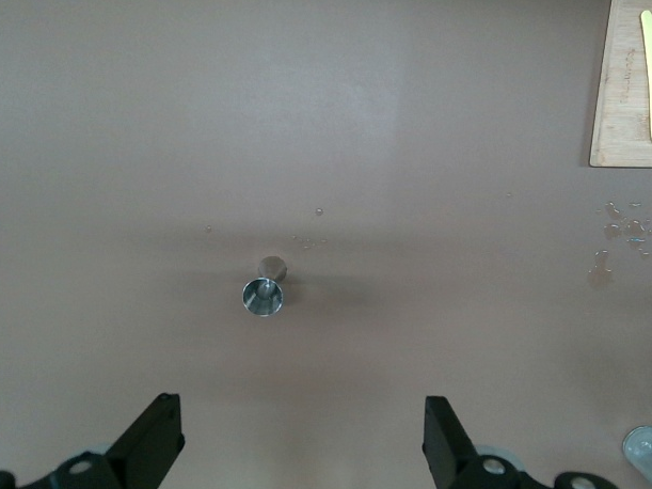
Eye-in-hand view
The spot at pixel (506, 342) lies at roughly 63.8 cm from the camera.
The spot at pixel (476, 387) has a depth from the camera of 65.4 cm.
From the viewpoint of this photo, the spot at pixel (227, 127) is 55.2 cm away.
